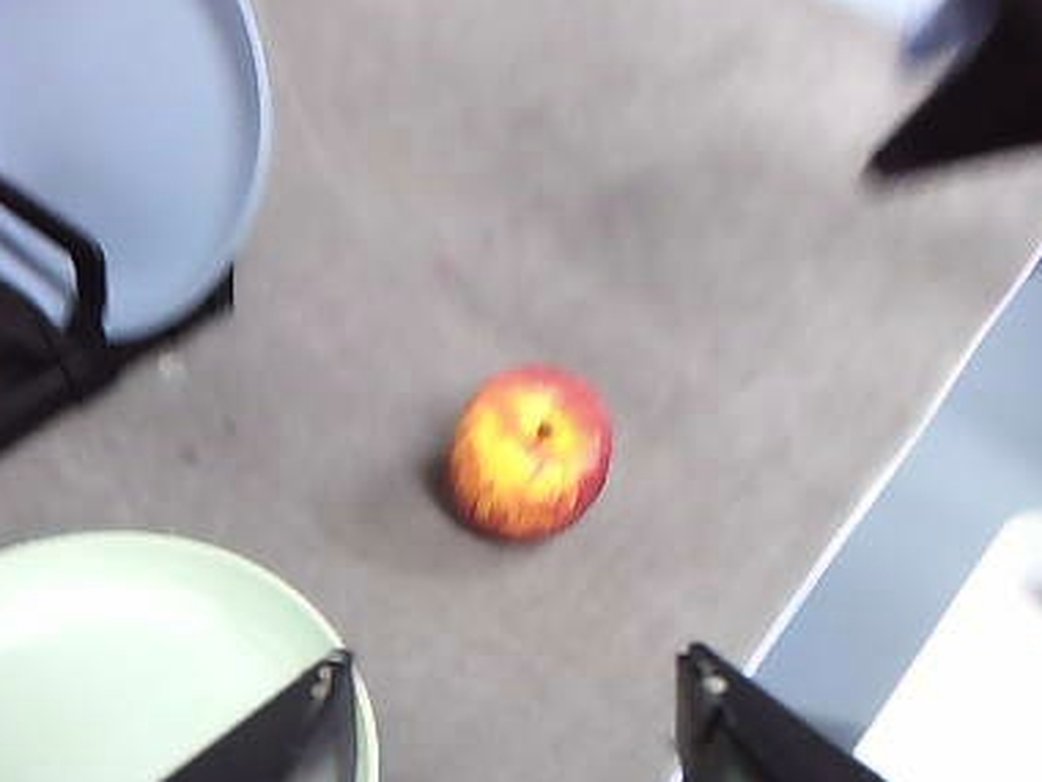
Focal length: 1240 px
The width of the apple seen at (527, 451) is 2.7 in.
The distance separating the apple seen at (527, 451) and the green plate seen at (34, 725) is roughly 8.6 in.
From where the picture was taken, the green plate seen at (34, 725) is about 18.4 in away.
